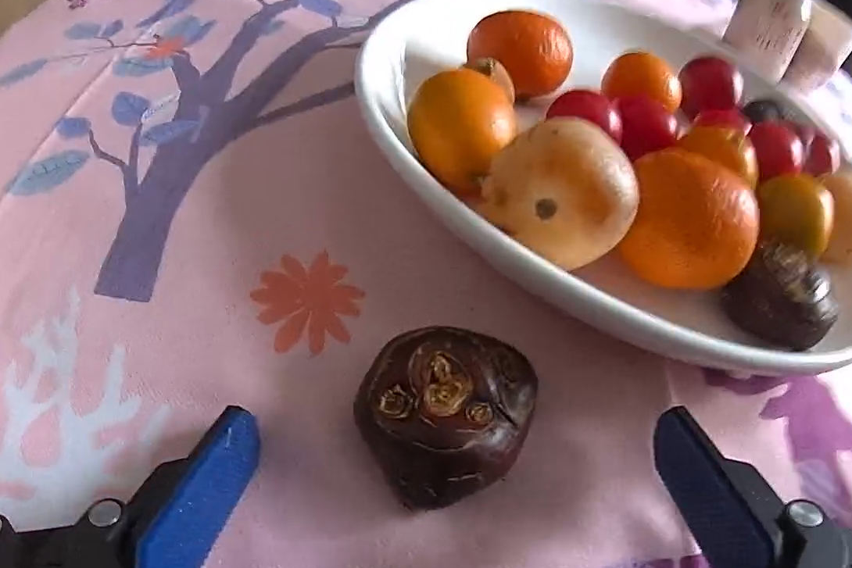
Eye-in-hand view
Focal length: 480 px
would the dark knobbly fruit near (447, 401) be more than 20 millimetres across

yes

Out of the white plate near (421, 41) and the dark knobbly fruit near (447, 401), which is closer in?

dark knobbly fruit

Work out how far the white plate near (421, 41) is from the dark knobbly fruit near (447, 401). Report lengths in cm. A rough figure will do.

16

